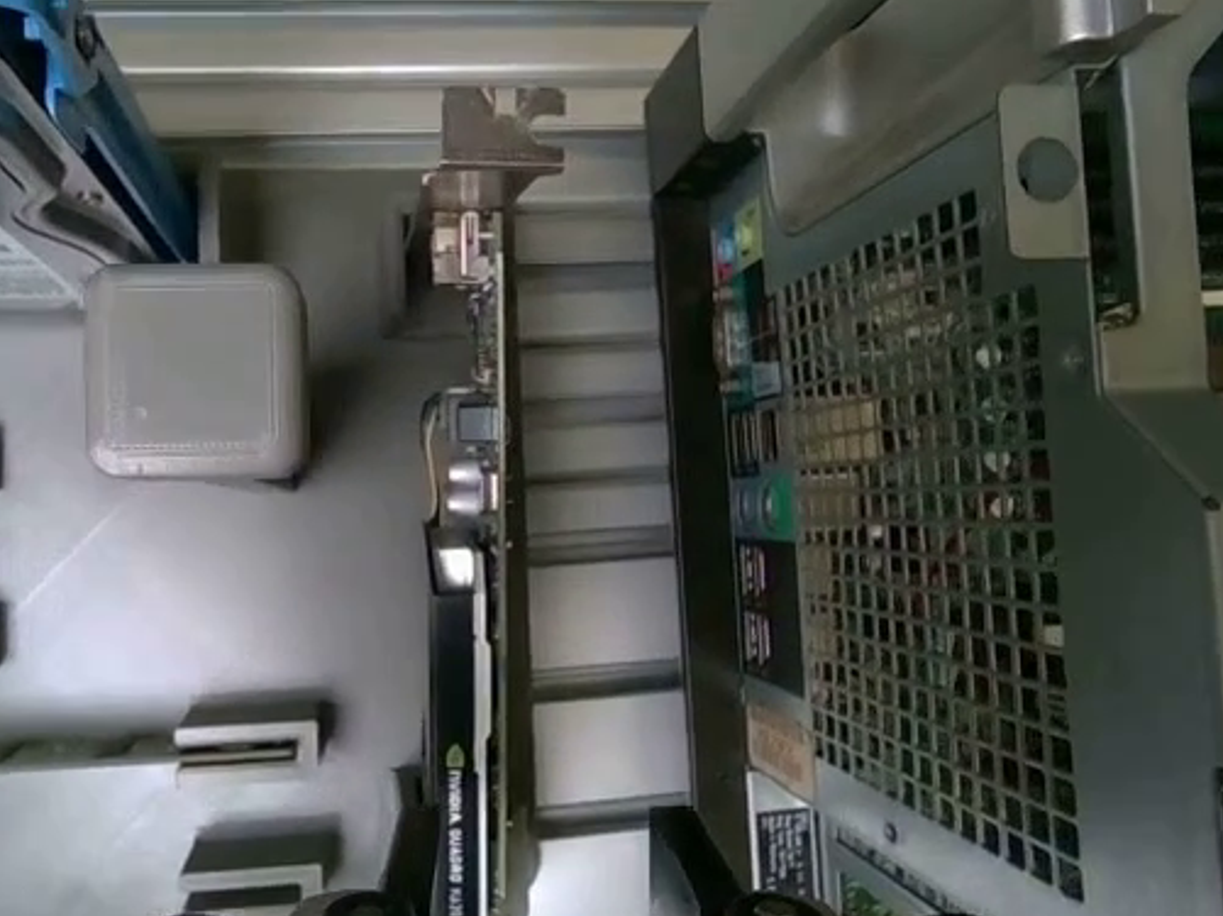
What camera-frame translation would place the gpu at (467, 604) exactly where the grey block at (196, 372) is (left/right, up/down, forward/back)? Give it in millimetres. Use signs: + is right and up and forward. Return JSON.
Answer: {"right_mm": -35, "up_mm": 39, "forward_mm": -62}
Which way, closer to the camera or farther from it, must the grey block at (196, 372) be carried to arrive at the grey parts tray at (335, 604)? Return JSON.
Answer: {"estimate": "farther"}
To be centred horizontally in the shot, must the grey parts tray at (335, 604) move to the right or to the left? Return JSON.
Answer: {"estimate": "right"}
